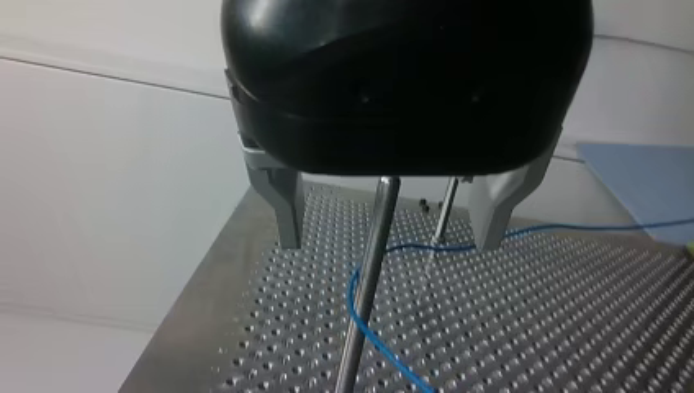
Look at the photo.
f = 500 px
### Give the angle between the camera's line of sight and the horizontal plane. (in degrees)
18°

